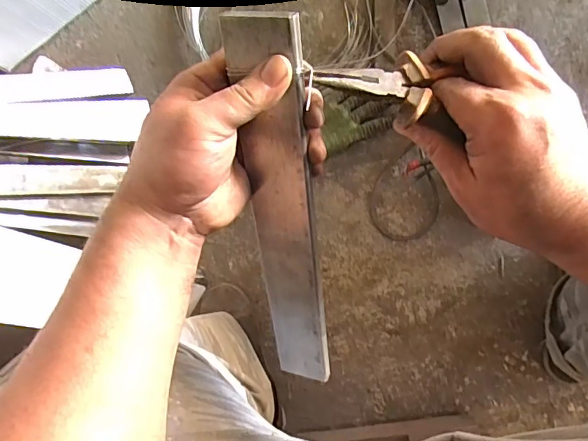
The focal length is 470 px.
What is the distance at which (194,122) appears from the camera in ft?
0.91

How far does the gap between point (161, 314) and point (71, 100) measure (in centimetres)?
66.4

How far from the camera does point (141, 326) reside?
0.31 m

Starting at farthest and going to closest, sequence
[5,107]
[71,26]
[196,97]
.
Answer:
[71,26] → [5,107] → [196,97]

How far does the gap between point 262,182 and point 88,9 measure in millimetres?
797

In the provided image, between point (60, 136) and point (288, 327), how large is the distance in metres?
0.58

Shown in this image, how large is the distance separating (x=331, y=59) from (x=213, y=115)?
63.9 cm

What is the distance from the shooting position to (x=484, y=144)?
0.918 feet

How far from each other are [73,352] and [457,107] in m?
0.28

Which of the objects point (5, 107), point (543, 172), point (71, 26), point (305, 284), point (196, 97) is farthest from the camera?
point (71, 26)

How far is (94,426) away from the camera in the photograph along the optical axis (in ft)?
0.93

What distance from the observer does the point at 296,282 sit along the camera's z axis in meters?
0.39

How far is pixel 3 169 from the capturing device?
72.6 cm

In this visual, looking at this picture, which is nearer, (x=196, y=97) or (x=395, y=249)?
(x=196, y=97)

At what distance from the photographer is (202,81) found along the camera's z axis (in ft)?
1.00

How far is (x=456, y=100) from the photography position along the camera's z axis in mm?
290

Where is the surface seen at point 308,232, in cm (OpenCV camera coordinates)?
(1.1, 0.9, 35.9)

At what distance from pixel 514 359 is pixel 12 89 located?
3.091 ft

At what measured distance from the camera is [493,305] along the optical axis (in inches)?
31.34

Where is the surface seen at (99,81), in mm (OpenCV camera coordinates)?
(-362, -260, 878)

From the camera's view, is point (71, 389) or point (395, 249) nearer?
point (71, 389)

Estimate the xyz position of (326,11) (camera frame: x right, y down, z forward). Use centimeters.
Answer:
(6.0, -38.7, 87.2)
